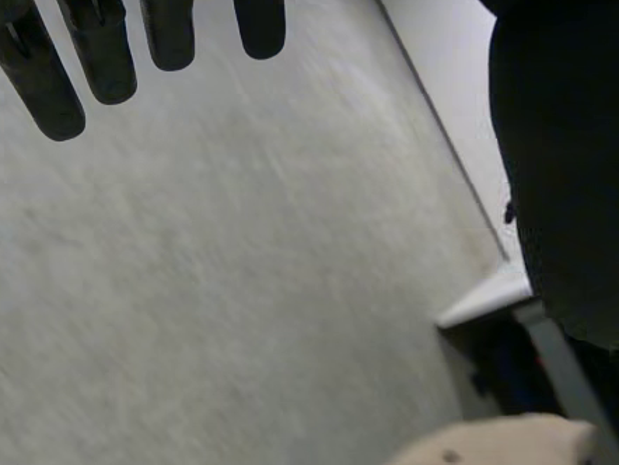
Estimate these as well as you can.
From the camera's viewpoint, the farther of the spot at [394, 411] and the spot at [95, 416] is the spot at [394, 411].
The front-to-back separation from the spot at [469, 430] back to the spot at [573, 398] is 2.9 ft.
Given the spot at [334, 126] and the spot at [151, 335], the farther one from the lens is the spot at [334, 126].
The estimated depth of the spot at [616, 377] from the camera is 5.7 ft.
